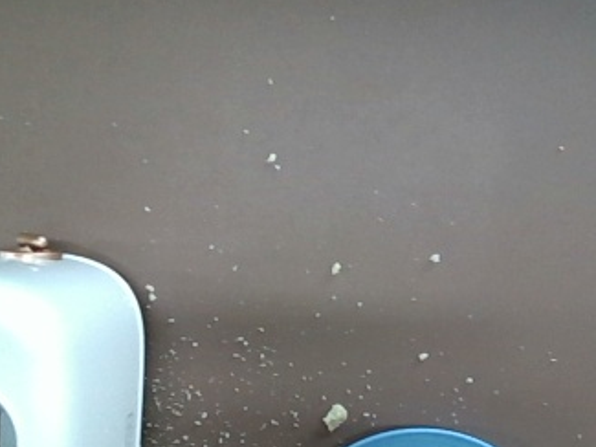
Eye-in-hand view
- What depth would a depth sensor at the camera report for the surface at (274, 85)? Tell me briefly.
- The depth at the surface at (274, 85) is 49.2 cm.
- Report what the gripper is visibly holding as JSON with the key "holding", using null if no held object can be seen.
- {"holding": null}
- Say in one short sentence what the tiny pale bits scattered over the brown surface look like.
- They look like crumbs.
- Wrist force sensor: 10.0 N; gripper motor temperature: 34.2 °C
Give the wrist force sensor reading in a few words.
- 10.0 N
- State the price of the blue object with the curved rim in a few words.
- Can't tell from the photo.
